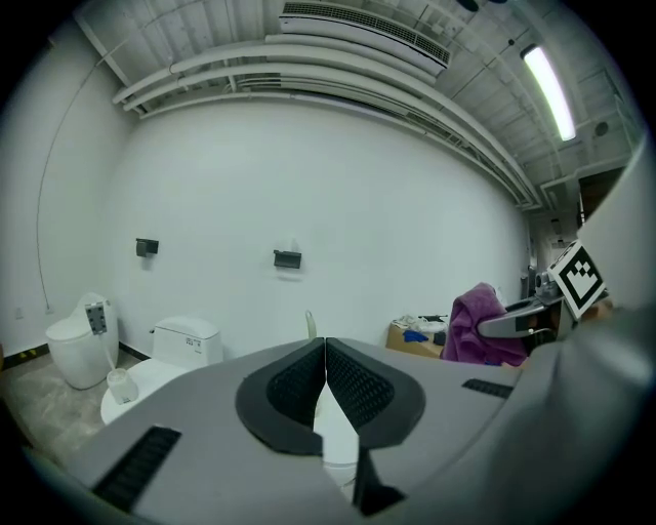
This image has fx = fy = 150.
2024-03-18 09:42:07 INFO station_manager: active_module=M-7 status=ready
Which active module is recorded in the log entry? M-7
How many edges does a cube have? Twelve edges.
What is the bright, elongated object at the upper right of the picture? A ceiling light.
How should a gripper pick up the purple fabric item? Pinch a fold and lift gently.
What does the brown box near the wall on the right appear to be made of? The brown box appears to be made of cardboard.
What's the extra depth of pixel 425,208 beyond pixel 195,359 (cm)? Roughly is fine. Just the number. 54
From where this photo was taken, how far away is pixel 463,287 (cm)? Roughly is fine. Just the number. 114
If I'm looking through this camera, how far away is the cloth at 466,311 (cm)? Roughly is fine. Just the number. 19
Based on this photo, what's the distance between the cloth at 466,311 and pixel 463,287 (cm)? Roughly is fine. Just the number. 142
